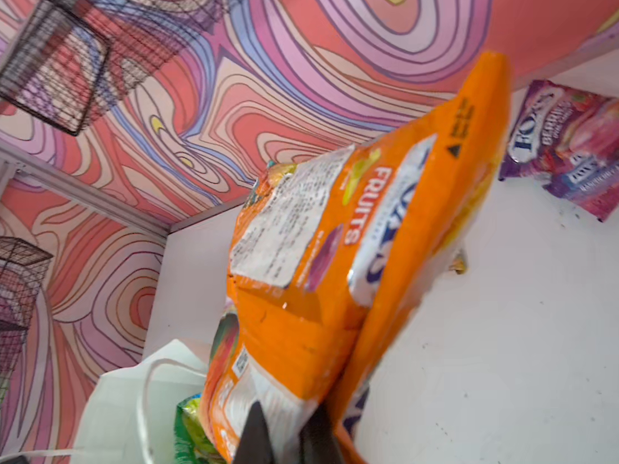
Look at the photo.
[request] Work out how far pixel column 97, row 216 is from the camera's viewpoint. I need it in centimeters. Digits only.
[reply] 85.3
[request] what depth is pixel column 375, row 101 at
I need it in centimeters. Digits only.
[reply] 59.4
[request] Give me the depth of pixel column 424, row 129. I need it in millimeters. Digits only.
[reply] 94
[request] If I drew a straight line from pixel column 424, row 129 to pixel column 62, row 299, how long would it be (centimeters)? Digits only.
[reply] 88.0
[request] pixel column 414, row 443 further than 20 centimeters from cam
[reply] Yes.
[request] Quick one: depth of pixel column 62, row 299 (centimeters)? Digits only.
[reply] 76.1
